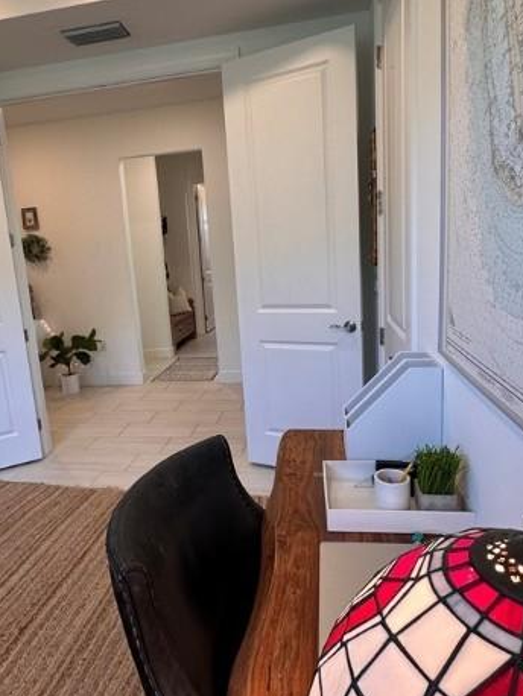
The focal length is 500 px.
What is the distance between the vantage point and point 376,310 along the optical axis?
107 inches

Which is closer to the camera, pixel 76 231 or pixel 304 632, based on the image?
pixel 304 632

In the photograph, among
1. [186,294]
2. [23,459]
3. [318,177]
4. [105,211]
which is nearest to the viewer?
[318,177]

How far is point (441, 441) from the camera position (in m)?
1.26

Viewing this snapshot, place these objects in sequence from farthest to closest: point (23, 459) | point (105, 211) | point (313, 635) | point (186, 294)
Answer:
point (186, 294)
point (105, 211)
point (23, 459)
point (313, 635)

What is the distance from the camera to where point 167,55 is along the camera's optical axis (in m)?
2.68

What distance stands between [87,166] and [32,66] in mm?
2090

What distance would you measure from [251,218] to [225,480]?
6.08 ft

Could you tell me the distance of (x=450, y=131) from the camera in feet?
3.44

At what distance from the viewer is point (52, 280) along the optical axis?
505cm

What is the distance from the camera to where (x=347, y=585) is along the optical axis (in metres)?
0.87

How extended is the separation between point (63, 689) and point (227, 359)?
3579 millimetres

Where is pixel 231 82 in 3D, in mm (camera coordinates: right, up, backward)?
(-165, 1392, -2563)

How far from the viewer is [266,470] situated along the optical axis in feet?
9.75

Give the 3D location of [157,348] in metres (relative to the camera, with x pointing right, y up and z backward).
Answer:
(-1.26, 0.00, -5.80)

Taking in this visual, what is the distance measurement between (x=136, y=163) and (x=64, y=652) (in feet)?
15.9

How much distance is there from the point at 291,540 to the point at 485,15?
990mm

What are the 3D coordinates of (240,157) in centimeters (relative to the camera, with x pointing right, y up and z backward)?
(-12, 102, -261)

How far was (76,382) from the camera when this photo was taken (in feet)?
16.0

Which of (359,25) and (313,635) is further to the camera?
(359,25)

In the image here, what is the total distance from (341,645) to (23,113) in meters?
5.17

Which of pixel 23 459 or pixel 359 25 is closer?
pixel 359 25

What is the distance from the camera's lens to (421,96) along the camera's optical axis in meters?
1.32
